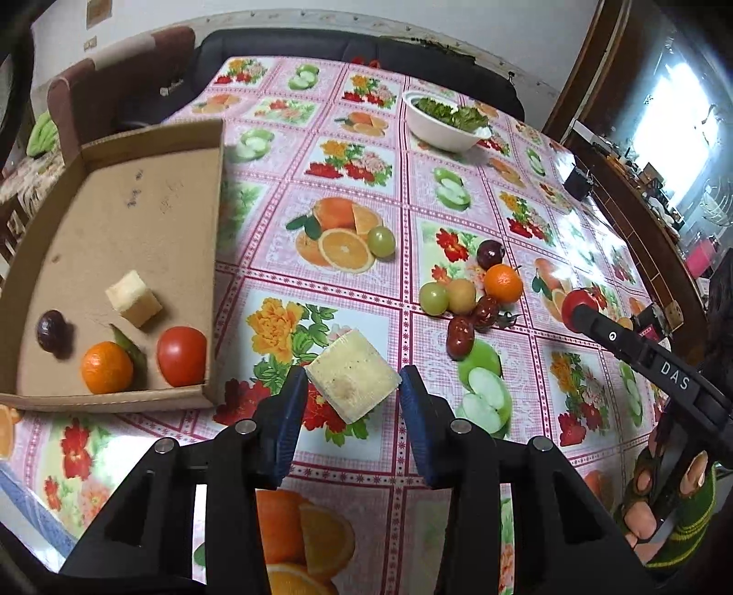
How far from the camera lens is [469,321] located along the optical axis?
190 millimetres

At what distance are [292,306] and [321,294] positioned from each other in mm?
23

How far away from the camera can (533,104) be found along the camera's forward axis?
1131mm

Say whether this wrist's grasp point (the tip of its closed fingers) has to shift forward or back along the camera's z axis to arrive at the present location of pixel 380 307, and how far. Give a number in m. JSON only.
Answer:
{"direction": "forward", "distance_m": 0.071}

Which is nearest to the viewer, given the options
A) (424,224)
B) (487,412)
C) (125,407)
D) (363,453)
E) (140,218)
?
(125,407)

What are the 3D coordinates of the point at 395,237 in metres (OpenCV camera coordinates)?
(0.034, -0.050, 0.222)

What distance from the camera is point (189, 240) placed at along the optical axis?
193 millimetres

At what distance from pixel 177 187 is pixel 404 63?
1.40 m

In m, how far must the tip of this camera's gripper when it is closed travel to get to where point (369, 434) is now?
0.05

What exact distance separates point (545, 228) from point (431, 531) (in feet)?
1.28

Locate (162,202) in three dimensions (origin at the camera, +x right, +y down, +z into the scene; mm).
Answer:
(-176, -91, 207)

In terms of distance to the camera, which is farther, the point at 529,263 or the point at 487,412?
the point at 529,263

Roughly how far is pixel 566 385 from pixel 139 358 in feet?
1.08

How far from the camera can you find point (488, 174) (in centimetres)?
36.1

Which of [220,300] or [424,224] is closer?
[220,300]

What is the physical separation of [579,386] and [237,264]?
1.043ft

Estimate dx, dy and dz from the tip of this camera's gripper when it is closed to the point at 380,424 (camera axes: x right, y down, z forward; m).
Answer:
(0.016, 0.038, 0.024)

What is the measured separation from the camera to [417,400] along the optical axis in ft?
0.31

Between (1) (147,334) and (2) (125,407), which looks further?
(1) (147,334)

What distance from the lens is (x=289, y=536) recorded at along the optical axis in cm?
10.5

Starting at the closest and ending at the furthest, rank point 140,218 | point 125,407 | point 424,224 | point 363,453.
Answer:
point 125,407, point 363,453, point 140,218, point 424,224

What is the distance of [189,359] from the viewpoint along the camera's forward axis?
0.410 feet

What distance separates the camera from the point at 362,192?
27.2cm

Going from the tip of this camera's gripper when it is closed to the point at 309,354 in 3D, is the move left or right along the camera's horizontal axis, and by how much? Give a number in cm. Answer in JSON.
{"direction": "left", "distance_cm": 2.6}

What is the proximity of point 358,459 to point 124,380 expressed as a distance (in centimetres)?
14.0

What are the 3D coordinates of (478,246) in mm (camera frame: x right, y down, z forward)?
(119, -51, 244)

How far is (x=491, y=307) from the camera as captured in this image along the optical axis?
7.77 inches
